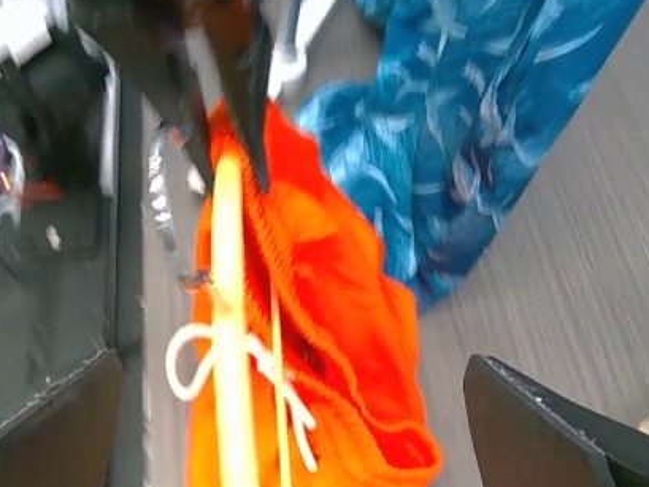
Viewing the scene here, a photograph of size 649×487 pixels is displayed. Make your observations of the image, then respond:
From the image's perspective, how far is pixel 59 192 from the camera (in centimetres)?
56.7

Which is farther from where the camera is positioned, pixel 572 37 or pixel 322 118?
pixel 322 118

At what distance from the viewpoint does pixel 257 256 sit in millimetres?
304

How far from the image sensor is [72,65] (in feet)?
1.58

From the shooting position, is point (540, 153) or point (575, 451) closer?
point (575, 451)

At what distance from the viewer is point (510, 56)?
15.32 inches

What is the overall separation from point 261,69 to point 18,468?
215mm

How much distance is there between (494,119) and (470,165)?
0.05 meters

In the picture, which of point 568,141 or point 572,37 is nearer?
point 572,37

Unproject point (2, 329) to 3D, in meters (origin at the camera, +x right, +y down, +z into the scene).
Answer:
(-0.266, 0.071, 0.497)

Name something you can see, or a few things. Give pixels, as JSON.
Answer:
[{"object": "hanger", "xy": [238, 470]}]

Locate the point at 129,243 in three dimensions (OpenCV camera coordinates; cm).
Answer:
(-17.9, 0.0, 56.5)

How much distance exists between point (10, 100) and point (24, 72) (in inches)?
0.97

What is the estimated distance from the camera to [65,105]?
0.48m

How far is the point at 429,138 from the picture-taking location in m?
0.52

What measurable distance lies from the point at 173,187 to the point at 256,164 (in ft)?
1.10

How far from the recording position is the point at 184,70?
25.3 centimetres

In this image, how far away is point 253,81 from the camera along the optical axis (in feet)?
0.85
